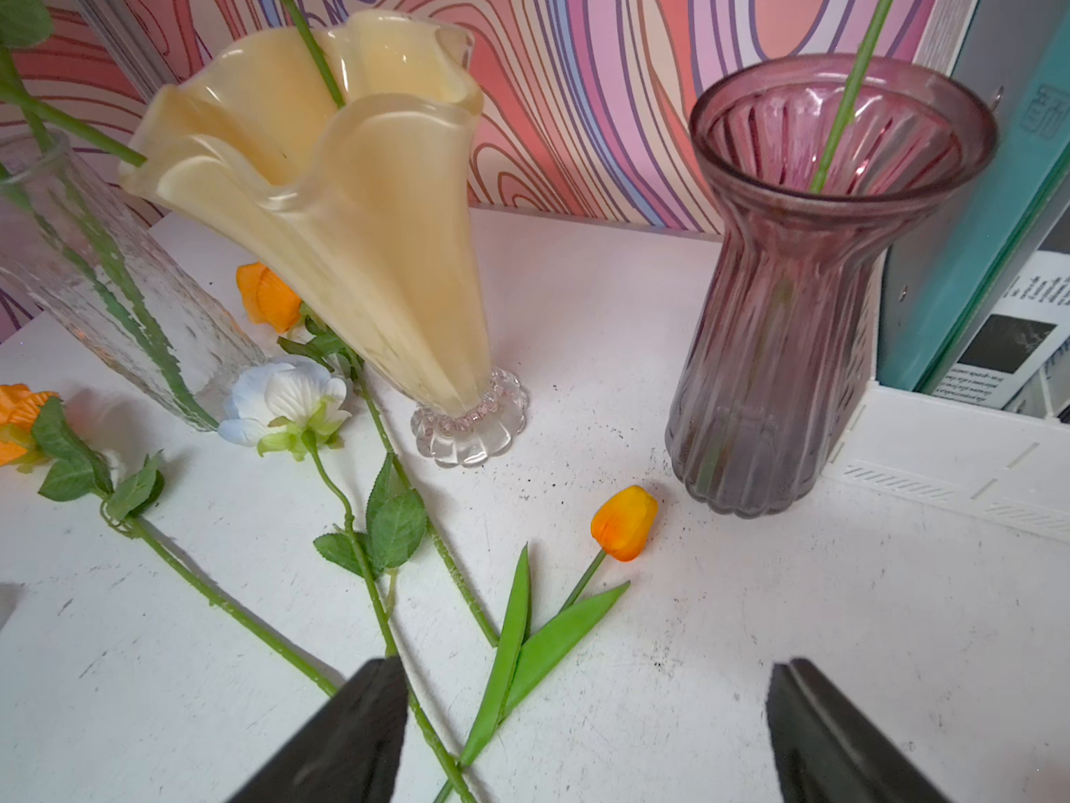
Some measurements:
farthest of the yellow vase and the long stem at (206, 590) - the long stem
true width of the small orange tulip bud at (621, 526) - 43mm
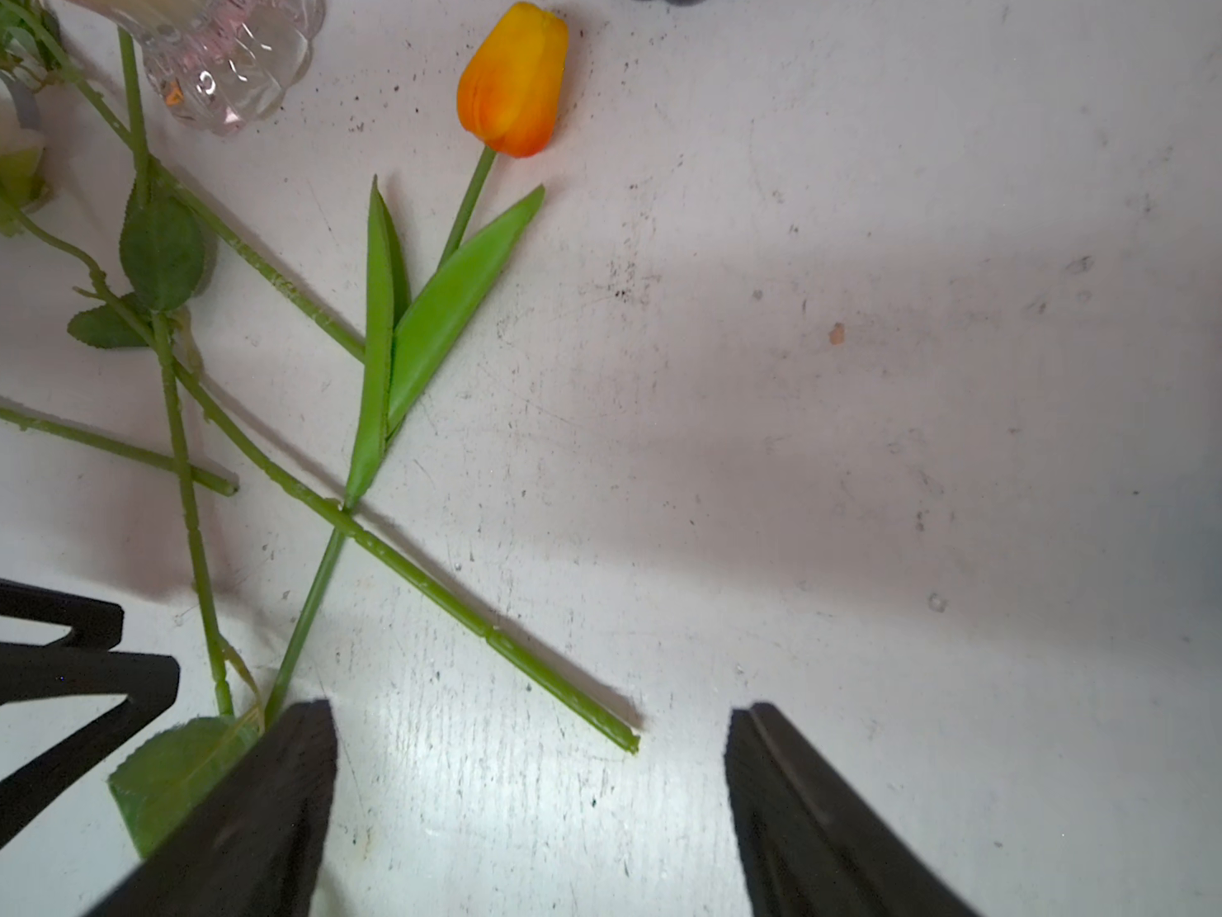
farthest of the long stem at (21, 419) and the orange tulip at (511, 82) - the long stem
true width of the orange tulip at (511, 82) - 32mm
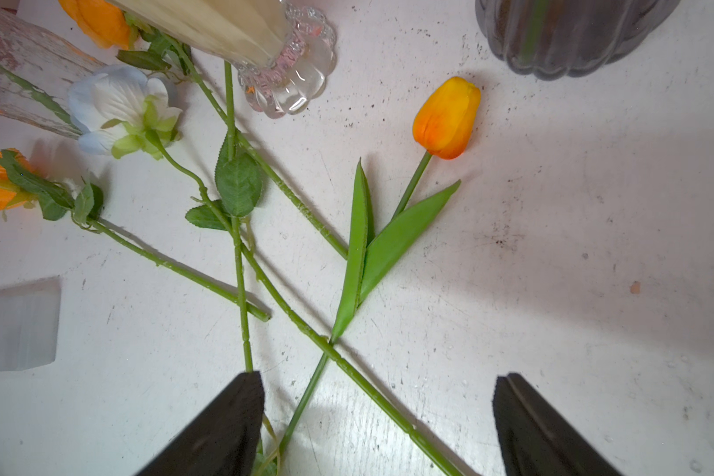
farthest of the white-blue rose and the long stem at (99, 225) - the long stem
